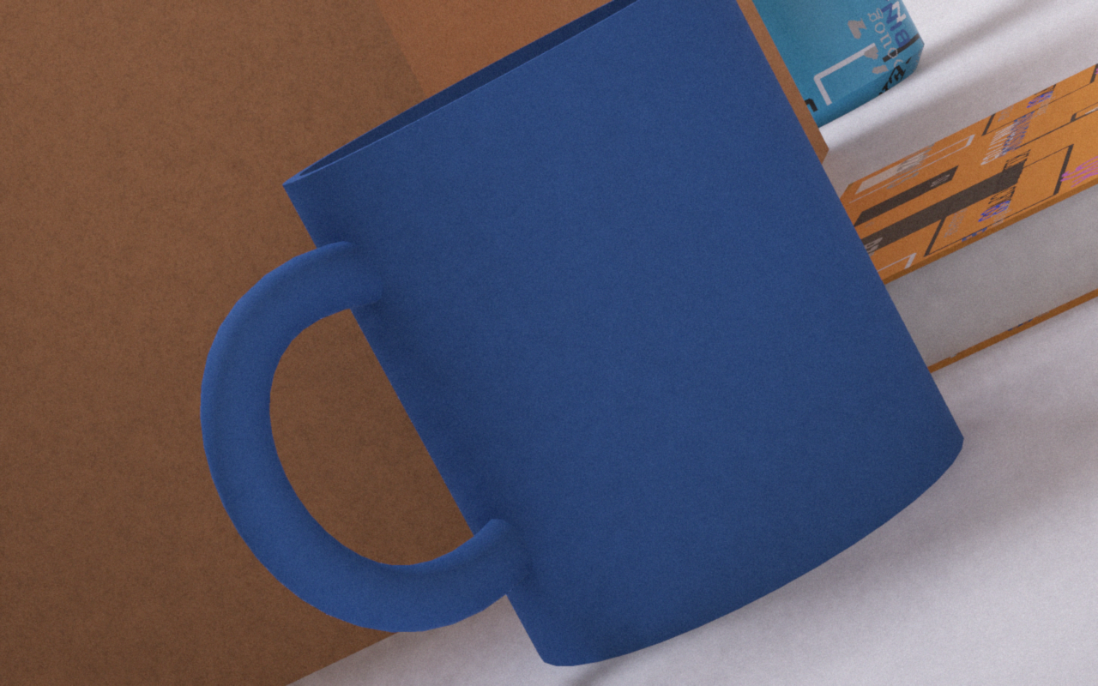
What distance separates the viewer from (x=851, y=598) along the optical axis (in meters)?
0.410

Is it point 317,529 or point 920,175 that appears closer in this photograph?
point 317,529

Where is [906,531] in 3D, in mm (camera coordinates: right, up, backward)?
(51, -27, -430)

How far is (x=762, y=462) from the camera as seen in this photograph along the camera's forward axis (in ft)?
1.423

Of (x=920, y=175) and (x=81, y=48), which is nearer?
(x=81, y=48)

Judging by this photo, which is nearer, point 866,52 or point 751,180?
point 751,180

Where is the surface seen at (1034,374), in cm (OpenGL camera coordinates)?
(7.8, -0.5, -48.3)

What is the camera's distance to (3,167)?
0.541 metres

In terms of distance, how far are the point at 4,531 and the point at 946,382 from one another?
0.177 metres

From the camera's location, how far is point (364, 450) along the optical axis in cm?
54.1

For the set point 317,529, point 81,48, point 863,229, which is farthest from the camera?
point 863,229

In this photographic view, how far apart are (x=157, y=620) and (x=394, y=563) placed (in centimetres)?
4.7

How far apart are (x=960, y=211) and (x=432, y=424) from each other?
14.0 centimetres

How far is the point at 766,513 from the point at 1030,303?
4.11 inches

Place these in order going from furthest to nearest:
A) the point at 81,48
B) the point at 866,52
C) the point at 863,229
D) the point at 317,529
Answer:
the point at 866,52 → the point at 863,229 → the point at 81,48 → the point at 317,529

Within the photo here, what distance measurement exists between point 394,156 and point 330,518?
129 millimetres

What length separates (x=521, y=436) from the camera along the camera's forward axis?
43.9cm

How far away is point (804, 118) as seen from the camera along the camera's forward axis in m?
0.901

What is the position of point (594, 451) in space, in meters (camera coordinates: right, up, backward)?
(0.007, -0.016, -0.435)

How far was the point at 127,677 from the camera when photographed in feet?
1.834

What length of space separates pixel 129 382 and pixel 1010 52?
44.1 cm

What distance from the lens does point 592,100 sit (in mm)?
428

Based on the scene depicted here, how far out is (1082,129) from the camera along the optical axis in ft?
1.862
